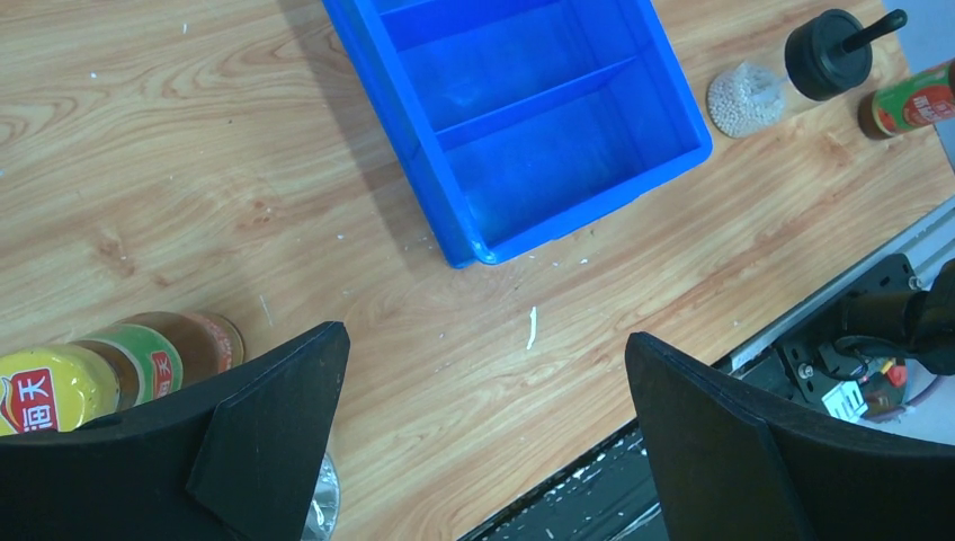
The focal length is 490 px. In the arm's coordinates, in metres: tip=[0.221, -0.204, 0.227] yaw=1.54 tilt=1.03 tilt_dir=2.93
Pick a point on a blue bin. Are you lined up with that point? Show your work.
Blue bin: pixel (472, 64)
Spot straight below the gripper: (400, 336)
Offset right in the picture: about 0.045 m
Offset up in the picture: about 0.215 m
Picture right, in the arm's axes = (cos(yaw), sin(yaw)) = (cos(1.54), sin(1.54)) = (0.031, 1.000)
Picture up, in the arm's axes = (-sin(yaw), cos(yaw)) = (-1.000, 0.031)
Move = offset right * picture right + offset up * picture up = 0.045 * (0.031, 1.000) + 0.215 * (-1.000, 0.031) = (-0.214, 0.052) m
Goal = tip + move = (0.221, -0.204) + (-0.214, 0.052) = (0.007, -0.152) m
Distance to move = sqrt((-0.214)^2 + 0.052^2) = 0.220 m
Lined up (within 0.02 m)? 0.220 >= 0.02, so no
